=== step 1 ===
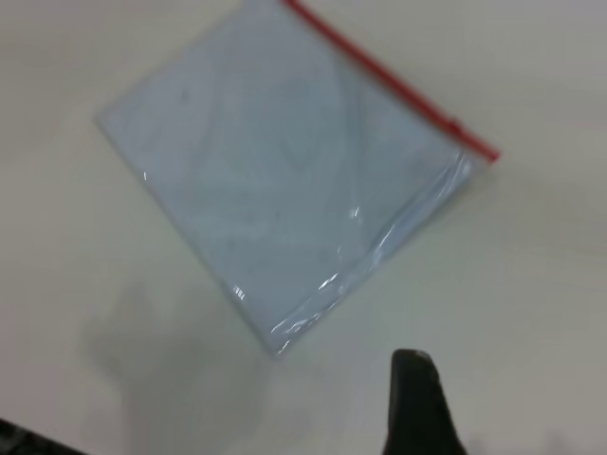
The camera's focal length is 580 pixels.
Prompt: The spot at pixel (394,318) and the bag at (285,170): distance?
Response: 0.160 metres

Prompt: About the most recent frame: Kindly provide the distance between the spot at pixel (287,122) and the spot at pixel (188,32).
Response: 0.161 metres

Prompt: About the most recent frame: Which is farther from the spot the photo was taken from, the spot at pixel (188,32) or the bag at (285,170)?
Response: The spot at pixel (188,32)

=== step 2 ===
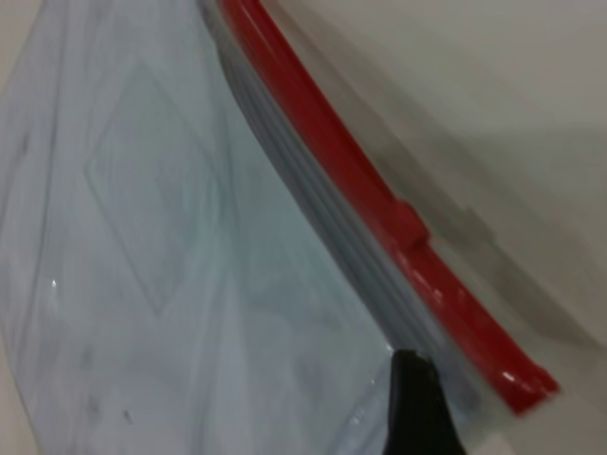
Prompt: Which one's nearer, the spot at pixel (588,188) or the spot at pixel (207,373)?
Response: The spot at pixel (588,188)

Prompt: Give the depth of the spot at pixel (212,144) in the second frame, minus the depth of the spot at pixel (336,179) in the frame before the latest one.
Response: -0.263 metres

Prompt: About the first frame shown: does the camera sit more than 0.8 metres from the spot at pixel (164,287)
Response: No

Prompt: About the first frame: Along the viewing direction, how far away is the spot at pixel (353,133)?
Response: 0.494 metres

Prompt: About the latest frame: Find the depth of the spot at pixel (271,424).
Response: 0.196 metres

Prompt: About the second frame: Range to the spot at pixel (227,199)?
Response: 0.213 metres

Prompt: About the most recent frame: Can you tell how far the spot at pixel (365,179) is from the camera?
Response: 0.146 metres

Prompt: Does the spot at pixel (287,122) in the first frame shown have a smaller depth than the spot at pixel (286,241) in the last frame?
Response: No

